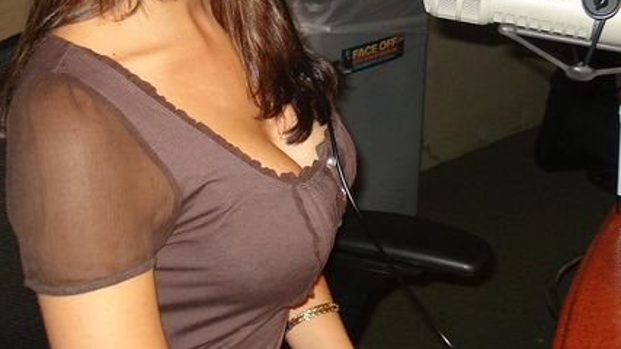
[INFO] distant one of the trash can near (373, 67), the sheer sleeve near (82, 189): The trash can.
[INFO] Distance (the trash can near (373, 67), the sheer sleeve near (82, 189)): 5 feet.
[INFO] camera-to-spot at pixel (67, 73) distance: 5 feet.
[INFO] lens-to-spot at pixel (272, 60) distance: 6 feet.
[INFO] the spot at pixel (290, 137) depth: 5 feet.
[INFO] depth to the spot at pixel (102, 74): 5 feet.
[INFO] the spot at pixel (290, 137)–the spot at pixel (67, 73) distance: 1 foot.
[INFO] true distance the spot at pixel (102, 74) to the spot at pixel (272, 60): 1 foot.
